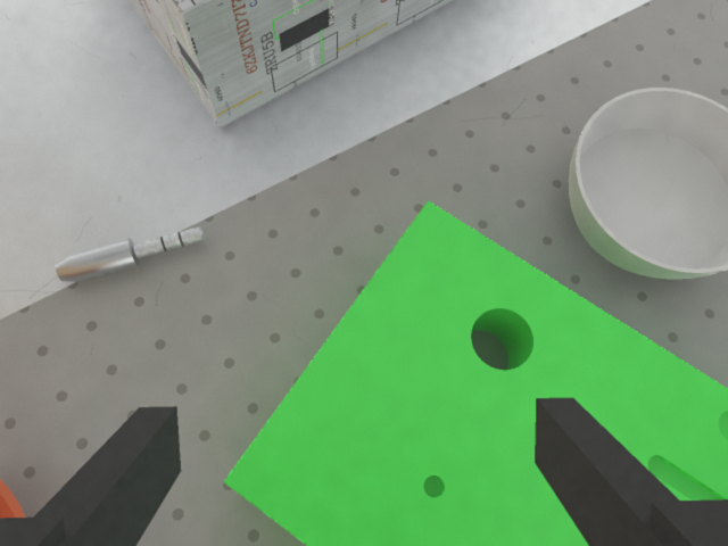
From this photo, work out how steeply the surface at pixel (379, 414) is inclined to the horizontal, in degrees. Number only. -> 0
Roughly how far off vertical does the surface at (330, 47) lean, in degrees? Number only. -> 0
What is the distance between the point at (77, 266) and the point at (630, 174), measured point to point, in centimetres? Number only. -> 25
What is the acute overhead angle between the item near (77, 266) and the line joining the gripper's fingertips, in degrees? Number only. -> 17
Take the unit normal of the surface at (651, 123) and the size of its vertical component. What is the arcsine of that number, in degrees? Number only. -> 22
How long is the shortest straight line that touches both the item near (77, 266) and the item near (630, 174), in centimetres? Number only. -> 16
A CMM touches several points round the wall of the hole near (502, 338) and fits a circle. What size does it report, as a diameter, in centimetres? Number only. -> 2
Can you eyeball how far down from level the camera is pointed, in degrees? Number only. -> 71
